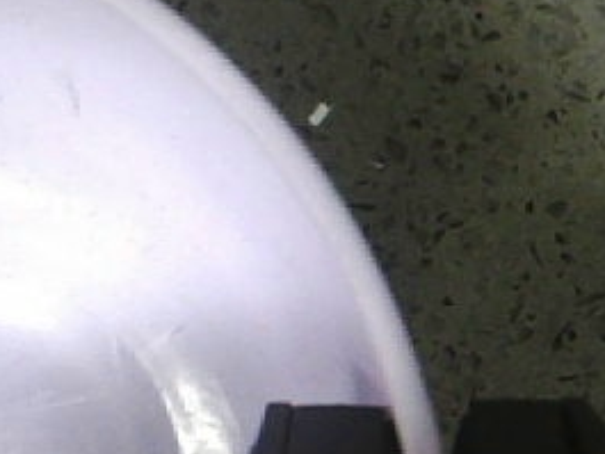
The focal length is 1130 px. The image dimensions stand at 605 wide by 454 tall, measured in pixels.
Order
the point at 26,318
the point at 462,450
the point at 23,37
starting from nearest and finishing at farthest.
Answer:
the point at 462,450, the point at 23,37, the point at 26,318

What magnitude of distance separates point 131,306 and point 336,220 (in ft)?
0.144

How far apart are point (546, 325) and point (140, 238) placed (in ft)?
0.199

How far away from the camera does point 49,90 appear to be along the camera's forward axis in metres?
0.136

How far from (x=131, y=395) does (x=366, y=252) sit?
54 millimetres

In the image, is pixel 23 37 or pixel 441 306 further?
pixel 441 306

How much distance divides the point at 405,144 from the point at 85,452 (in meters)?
0.062

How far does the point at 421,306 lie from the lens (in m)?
0.166

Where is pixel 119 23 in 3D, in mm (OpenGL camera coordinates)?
(-19, 21, -119)

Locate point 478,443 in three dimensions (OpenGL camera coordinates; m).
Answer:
(0.016, -0.020, -0.106)

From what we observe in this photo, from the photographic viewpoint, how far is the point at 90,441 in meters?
0.160

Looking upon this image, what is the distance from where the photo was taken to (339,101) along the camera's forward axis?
166 mm

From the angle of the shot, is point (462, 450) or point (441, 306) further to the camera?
point (441, 306)

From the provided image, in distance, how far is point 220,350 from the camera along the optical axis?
149 millimetres

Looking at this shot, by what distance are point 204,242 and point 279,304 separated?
1.3 centimetres

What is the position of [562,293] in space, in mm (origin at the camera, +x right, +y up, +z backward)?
(39, -10, -165)

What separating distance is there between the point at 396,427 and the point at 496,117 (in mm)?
76

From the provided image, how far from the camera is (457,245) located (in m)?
0.166

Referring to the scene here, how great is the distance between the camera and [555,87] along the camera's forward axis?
0.165 metres

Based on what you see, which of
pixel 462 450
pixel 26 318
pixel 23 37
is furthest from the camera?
pixel 26 318

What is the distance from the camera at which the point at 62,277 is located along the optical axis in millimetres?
156

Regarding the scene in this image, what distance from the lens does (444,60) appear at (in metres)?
0.166
